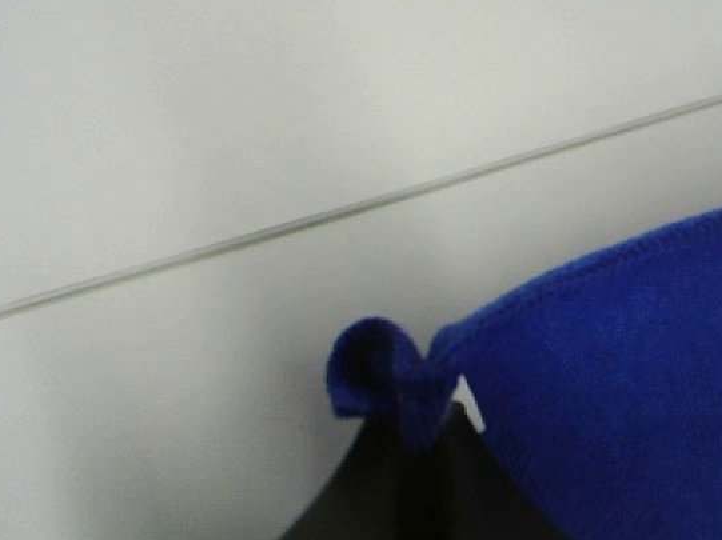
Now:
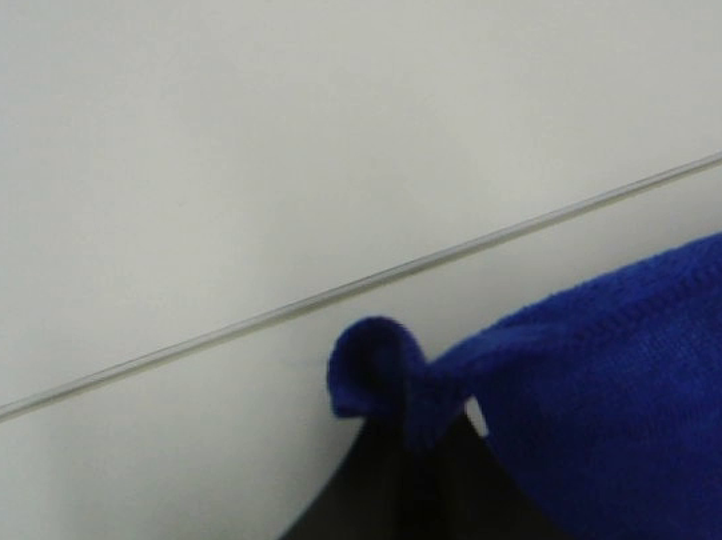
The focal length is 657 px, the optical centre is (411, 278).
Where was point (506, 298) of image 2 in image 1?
[412, 246]
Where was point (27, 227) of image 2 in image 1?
out of view
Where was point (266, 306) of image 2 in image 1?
[196, 243]
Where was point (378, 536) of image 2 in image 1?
on the gripper
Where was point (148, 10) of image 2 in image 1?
out of view
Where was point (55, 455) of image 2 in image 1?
out of view
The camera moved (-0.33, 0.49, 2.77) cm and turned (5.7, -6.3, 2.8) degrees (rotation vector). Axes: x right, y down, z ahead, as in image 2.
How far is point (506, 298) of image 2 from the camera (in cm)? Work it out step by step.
Same point in image 1: (412, 246)
Lens distortion: small
With the camera's turn undone = (412, 246) rotated by (-5.7, 6.3, -2.8) degrees = (485, 310)
Parallax in x = 485 - 506 = -21 px
Pixels from centre = 485 - 411 = 74 px
Depth = (focal length * move right - pixels from centre * move ahead) / parallax = (657 * (-0.33) - 74 * 2.77) / (-21) = (-216.81 - 204.98) / (-21) = -421.79 / (-21) = 20.1 cm
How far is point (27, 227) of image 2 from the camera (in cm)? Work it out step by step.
Same point in image 1: out of view, so can't triangulate
Depth by eye: about 20.6 cm
